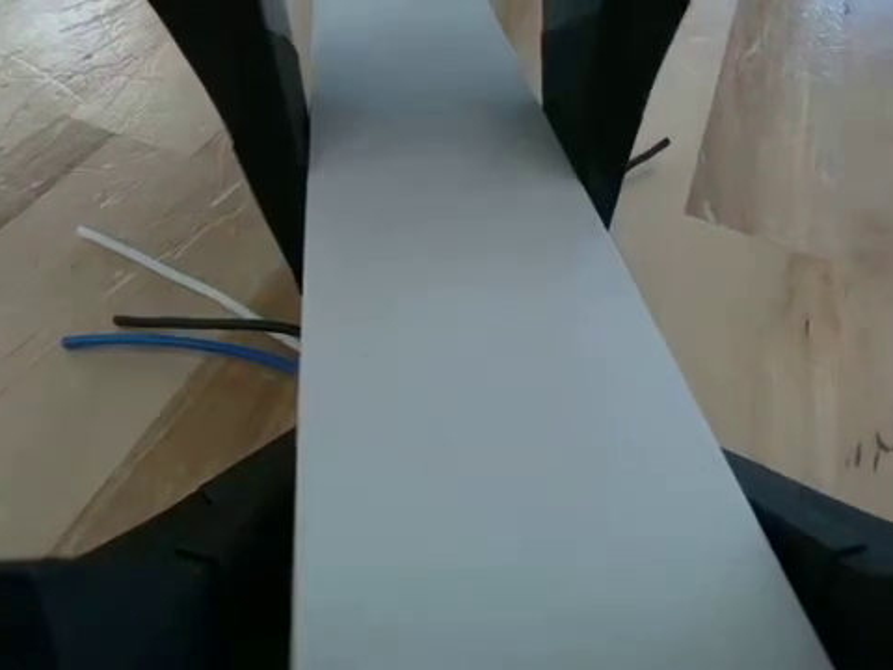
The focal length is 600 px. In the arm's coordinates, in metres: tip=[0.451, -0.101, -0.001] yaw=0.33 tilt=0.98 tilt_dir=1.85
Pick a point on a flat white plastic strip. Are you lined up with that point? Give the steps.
Flat white plastic strip: at (484, 373)
Spot straight below the gripper: (488, 442)
Error right in the image ≈ -0.007 m
Error up in the image ≈ -0.007 m (measured parallel to the ground, though from here the point appears above the landing spot)
Image right, in the arm's axes = (cos(yaw), sin(yaw)) = (cos(0.33), sin(0.33)) = (0.946, 0.324)
Image up, in the arm's axes = (-sin(yaw), cos(yaw)) = (-0.324, 0.946)
Move = error right * image right + error up * image up = -0.007 * (0.946, 0.324) + (-0.007) * (-0.324, 0.946) = (-0.004, -0.009) m
New position = tip + move = (0.451, -0.101) + (-0.004, -0.009) = (0.447, -0.110) m
Distance to move = sqrt((-0.004)^2 + (-0.009)^2) = 0.010 m
Lined up (within 0.02 m)? 0.010 < 0.02, so yes
